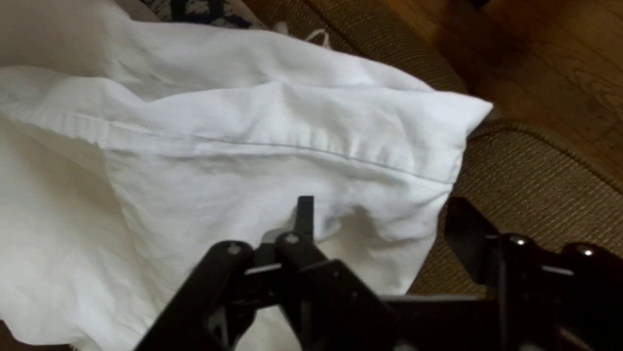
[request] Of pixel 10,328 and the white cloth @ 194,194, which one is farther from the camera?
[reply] Comparing the white cloth @ 194,194 with pixel 10,328, the object at greater depth is pixel 10,328.
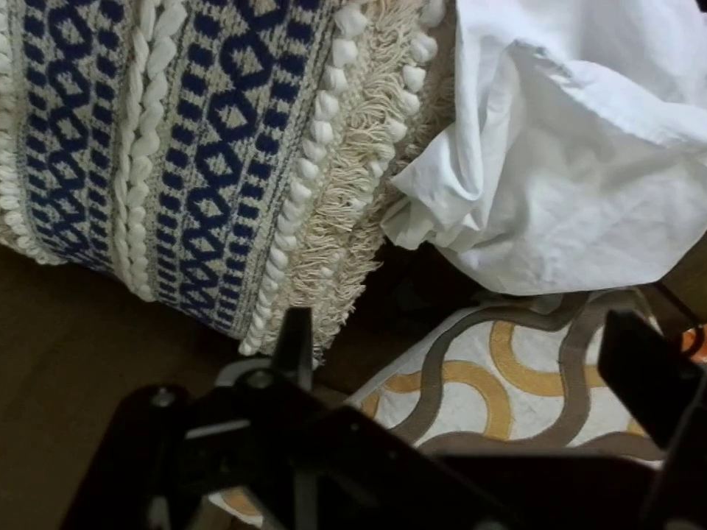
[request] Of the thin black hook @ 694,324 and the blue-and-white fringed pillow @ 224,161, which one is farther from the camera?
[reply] Comparing the blue-and-white fringed pillow @ 224,161 with the thin black hook @ 694,324, the object at greater depth is the thin black hook.
